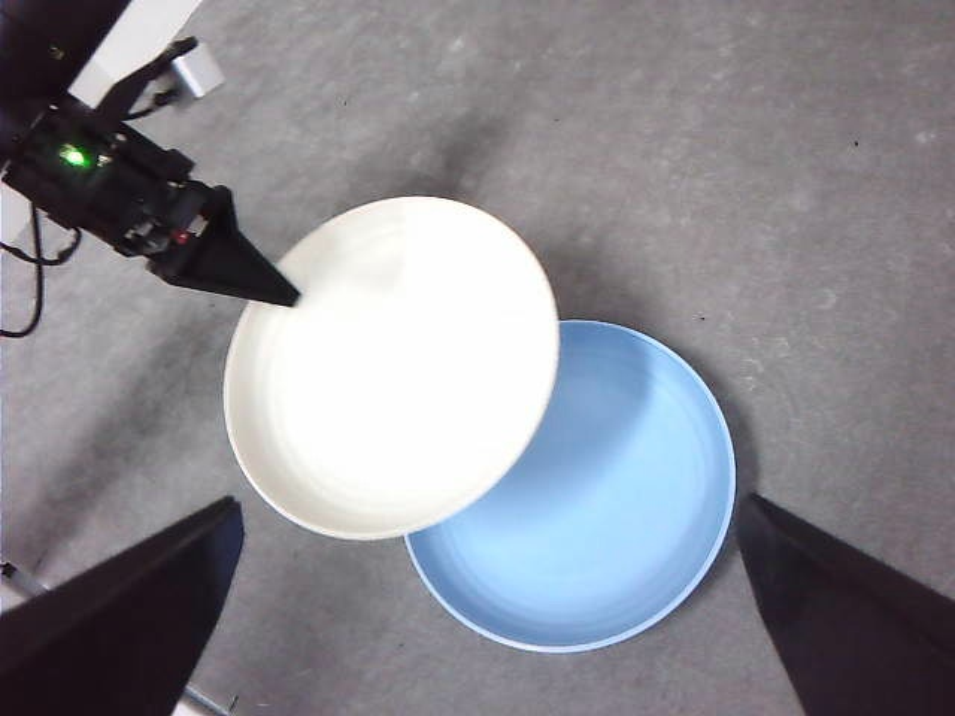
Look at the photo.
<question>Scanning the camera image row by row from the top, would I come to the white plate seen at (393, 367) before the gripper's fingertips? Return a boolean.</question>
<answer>True.</answer>
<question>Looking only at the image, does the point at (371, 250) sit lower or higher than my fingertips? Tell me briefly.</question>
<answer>The point at (371, 250) is higher in the image.</answer>
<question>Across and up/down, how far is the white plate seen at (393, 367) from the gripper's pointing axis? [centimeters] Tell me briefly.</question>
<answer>Go 5.8 cm left and 8.1 cm down.</answer>
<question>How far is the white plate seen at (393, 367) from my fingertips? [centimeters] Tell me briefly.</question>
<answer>Estimated at 28.9 cm.</answer>
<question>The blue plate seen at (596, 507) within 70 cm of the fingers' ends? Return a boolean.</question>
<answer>True</answer>
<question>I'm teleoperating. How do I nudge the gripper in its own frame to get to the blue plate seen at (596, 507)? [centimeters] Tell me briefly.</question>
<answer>Shift 6.3 cm right, 15.7 cm down and 23.6 cm forward.</answer>
